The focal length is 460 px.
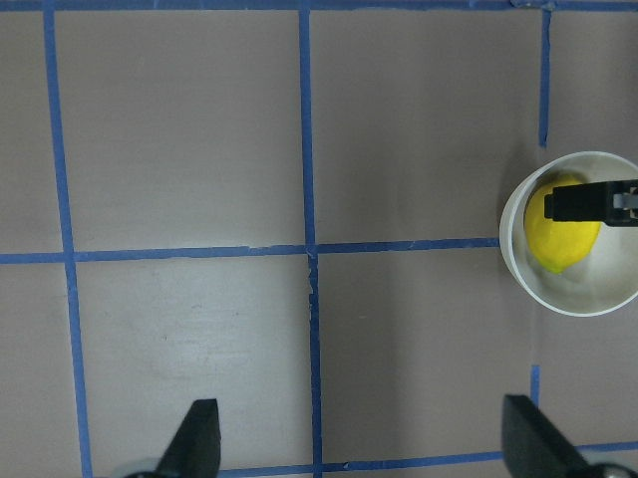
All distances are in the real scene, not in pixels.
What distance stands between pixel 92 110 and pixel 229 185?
0.147m

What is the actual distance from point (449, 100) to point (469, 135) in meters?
0.041

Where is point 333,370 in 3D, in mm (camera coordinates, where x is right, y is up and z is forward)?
(12, -137, 486)

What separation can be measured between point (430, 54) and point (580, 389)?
0.396m

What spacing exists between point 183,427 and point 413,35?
1.428 ft

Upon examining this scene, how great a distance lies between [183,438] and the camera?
120 mm

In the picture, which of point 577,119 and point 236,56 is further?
point 577,119

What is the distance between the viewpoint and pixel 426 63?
45.9cm

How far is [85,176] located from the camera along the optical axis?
1.469ft

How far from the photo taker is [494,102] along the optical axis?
18.46 inches

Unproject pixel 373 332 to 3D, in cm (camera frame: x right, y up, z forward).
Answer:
(5.4, -9.6, 48.5)

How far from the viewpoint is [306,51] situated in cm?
44.9

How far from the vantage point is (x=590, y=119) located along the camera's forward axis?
47.8 cm

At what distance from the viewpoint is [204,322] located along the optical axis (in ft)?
1.544

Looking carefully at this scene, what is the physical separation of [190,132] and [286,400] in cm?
29.0

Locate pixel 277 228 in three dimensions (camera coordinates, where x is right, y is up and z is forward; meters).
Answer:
(-0.044, 0.013, 0.466)

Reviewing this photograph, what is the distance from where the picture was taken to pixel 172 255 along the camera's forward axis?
0.461 m

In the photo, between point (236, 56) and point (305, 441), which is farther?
point (305, 441)

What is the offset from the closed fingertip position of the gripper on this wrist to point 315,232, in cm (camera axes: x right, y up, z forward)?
(-1.9, 6.6, 30.9)

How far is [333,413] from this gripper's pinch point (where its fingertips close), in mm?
354

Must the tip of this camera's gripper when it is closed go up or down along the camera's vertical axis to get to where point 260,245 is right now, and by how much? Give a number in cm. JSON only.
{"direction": "up", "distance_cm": 5.3}

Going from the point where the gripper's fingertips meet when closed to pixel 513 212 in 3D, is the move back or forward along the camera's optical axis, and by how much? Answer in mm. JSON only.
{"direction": "forward", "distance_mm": 262}

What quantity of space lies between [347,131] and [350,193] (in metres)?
0.061

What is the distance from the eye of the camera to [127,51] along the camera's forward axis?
0.438 meters
